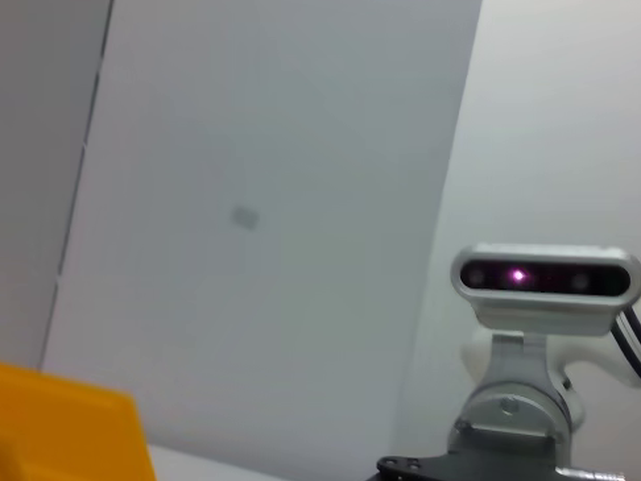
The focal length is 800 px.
Input: Judging by depth only, is pixel (42,460) nearer to the viewer than pixel (603,435)?
Output: Yes
Input: Please estimate how far pixel (90,357) lies from pixel (30,208). Give it in millimetres.
Output: 184 mm
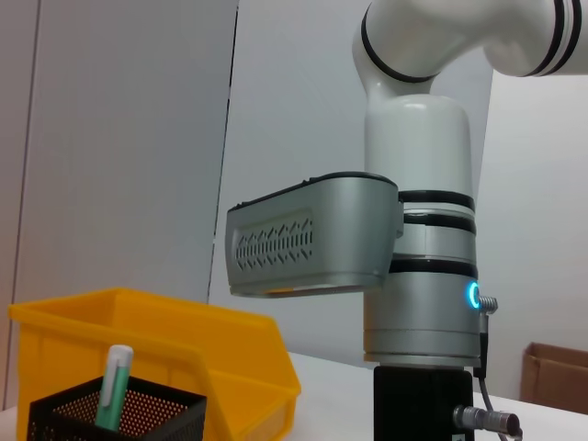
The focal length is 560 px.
Input: Judging by depth only, is pixel (279,428) nearer to the viewer than pixel (535,185)?
Output: Yes
Input: Please estimate how far pixel (559,124) lies from pixel (516,85). Give it in millimetres.
Output: 250 mm
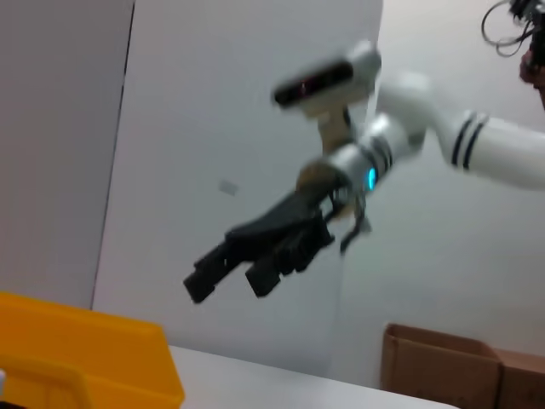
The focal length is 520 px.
Input: Judging by depth only, is pixel (185,112) nearer to the viewer than pixel (74,388)?
Output: No
Input: Please estimate how far pixel (289,38) lies from pixel (213,196). Give it in millimetres.
Output: 280 mm
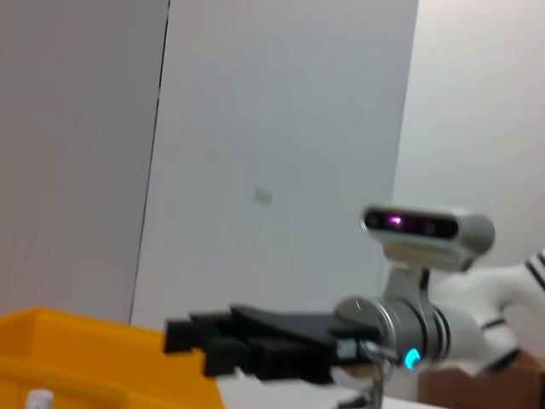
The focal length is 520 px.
Input: Judging by depth only, is pixel (337,188) nearer to the viewer than pixel (26,75)?
Output: No
Input: Please estimate how far pixel (337,188) lies from pixel (283,206). Give it in millimetres.
Output: 90 mm
